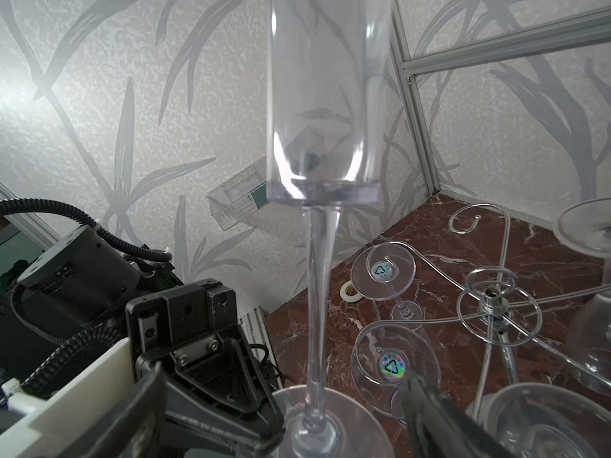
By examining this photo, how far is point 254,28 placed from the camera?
0.613 meters

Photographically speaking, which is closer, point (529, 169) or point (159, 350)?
point (159, 350)

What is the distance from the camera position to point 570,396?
0.172m

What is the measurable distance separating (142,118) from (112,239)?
0.514 metres

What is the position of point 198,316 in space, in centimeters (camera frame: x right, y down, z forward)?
(-7.5, 5.6, 17.1)

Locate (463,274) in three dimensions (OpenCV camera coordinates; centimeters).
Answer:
(37.3, 10.3, 65.4)

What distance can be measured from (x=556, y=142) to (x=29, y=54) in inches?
42.99

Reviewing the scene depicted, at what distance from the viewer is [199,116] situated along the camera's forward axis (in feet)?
2.079

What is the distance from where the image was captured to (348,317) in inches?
27.55

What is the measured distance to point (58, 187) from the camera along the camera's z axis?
572 mm

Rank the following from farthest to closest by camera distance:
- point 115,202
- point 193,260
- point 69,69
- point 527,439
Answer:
point 193,260, point 115,202, point 69,69, point 527,439

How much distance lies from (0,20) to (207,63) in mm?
392

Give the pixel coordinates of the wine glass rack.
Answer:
(494, 299)

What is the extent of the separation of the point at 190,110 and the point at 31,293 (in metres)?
0.568

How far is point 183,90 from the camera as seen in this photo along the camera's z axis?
1.971 ft

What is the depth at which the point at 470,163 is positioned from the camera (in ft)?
2.577

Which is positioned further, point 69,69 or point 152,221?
point 152,221

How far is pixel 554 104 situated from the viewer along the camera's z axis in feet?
1.778
